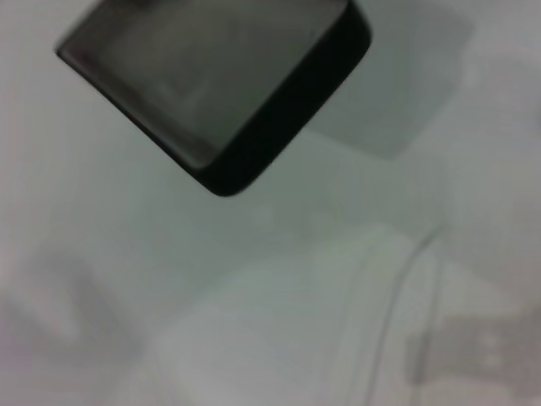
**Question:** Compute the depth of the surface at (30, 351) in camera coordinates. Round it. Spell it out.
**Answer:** Thirty-seven centimetres

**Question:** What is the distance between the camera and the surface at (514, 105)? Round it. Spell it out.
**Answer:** Thirty-two centimetres

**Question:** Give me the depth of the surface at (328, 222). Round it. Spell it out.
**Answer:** Thirty-three centimetres

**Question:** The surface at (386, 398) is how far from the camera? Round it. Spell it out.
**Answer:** Twenty-nine centimetres

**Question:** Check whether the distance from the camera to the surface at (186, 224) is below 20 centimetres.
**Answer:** No

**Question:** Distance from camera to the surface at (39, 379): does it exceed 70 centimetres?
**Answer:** No

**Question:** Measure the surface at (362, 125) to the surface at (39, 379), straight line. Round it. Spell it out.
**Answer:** Twenty-six centimetres

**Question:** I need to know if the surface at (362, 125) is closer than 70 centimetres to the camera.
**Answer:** Yes

